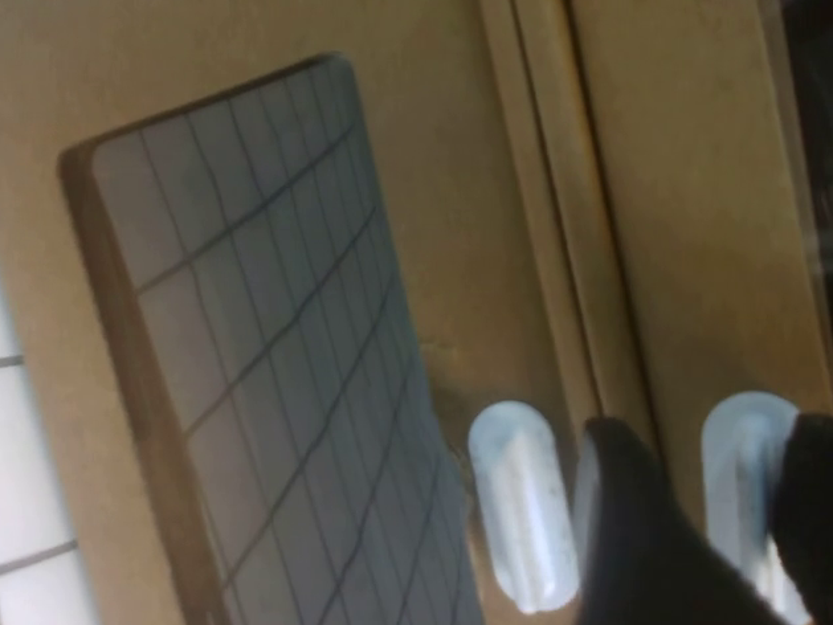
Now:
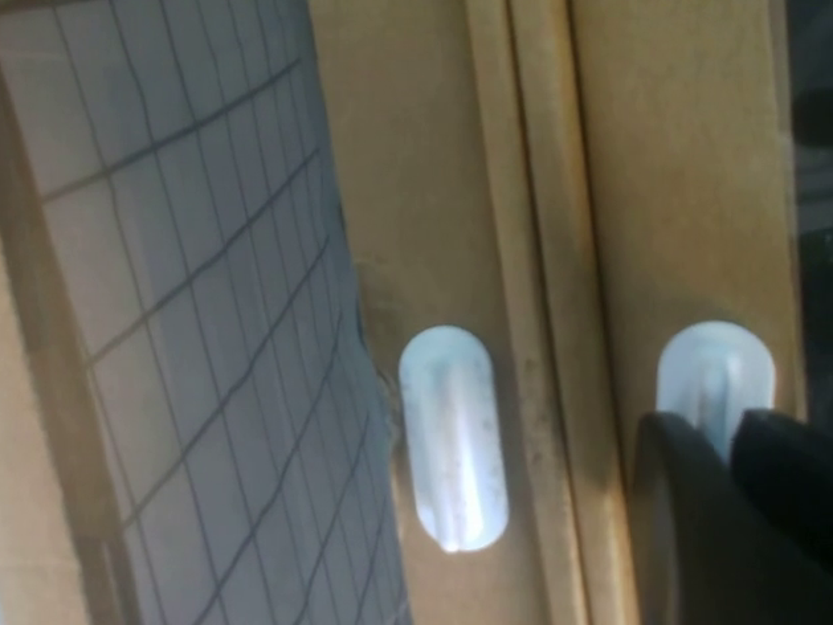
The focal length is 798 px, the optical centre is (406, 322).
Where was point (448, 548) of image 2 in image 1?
[526, 609]
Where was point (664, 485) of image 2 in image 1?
on the gripper
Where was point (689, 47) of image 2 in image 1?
[709, 147]
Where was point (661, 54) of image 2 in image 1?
[684, 155]
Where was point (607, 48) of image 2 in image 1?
[634, 152]
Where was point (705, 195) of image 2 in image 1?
[736, 276]
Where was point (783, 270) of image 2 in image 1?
[815, 340]
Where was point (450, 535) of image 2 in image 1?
[527, 597]
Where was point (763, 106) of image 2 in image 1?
[782, 195]
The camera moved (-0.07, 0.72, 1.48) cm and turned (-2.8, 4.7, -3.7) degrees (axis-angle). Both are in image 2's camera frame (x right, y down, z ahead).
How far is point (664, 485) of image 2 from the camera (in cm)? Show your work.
In image 1: it moves with the camera, so can't triangulate
Estimated depth ≈ 9.4 cm
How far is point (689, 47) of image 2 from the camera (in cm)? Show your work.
In image 1: (709, 147)
Lens distortion: small
Without the rotation = (709, 147) rotated by (2.8, -4.7, 3.7) degrees = (651, 129)
Parallax in y = 129 - 47 = 82 px
Pixels from centre = 129 - 322 = -193 px
Depth = (focal length × move down - pixels from centre × move ahead) / parallax = (798 × 0.72 - (-193) × 1.48) / 82 = (574.56 - (-285.64)) / 82 = 860.2 / 82 = 10.5 cm
